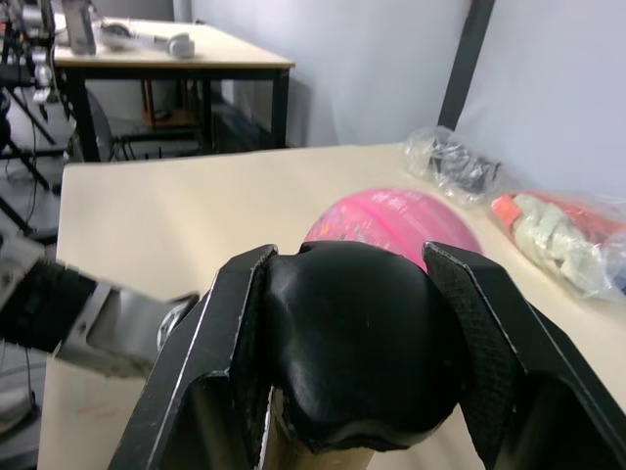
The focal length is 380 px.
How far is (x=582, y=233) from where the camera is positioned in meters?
0.533

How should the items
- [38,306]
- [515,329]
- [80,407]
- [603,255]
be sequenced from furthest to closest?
1. [603,255]
2. [80,407]
3. [38,306]
4. [515,329]

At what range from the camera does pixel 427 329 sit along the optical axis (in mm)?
71

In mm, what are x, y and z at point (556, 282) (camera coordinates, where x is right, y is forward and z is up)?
(325, 508, -69)

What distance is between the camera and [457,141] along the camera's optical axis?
739 mm

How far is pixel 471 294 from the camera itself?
7.0cm

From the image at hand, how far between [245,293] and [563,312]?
20.29 inches

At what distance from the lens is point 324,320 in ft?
0.225

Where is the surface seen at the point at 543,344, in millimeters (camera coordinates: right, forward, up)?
(36, 60, -18)

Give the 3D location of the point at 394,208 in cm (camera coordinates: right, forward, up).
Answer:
(6.4, 30.3, 1.8)

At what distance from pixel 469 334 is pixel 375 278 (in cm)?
2.0

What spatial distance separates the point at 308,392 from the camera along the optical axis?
62mm

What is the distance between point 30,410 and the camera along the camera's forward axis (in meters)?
1.073

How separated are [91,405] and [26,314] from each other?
11.7 centimetres

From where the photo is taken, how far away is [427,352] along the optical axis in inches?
2.67

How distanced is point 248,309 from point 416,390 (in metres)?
0.032

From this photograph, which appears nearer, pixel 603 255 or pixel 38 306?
pixel 38 306

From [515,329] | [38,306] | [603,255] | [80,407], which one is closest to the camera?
[515,329]

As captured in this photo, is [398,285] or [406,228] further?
[406,228]

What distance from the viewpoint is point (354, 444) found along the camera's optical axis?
65 millimetres

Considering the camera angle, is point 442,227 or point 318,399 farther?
point 442,227

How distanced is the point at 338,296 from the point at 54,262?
266 mm

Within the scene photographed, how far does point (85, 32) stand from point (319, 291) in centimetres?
155.1
